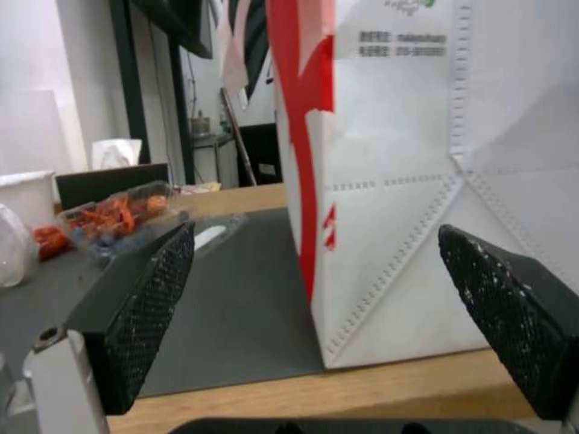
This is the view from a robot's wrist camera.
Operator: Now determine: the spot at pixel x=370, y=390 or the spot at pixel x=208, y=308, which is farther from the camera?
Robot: The spot at pixel x=208, y=308.
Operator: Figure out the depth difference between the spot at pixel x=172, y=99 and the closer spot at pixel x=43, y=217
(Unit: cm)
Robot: Approx. 82.2 centimetres.
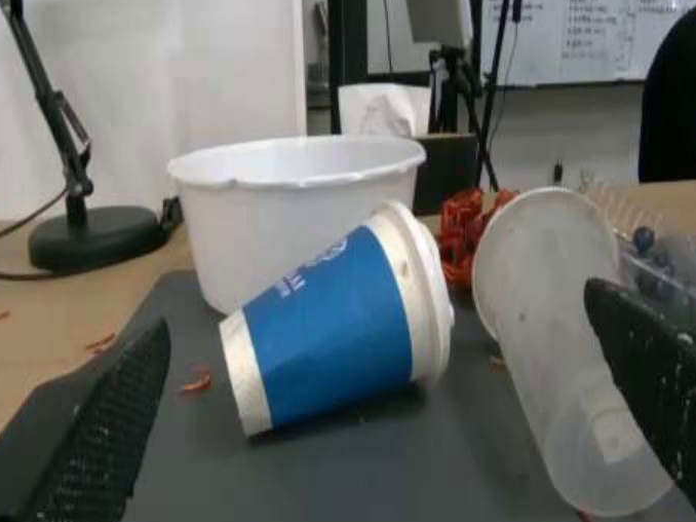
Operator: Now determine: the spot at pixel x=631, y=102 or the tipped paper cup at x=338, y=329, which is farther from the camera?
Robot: The spot at pixel x=631, y=102.
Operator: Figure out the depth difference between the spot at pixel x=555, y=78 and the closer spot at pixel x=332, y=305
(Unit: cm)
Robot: Approx. 228.5 centimetres.
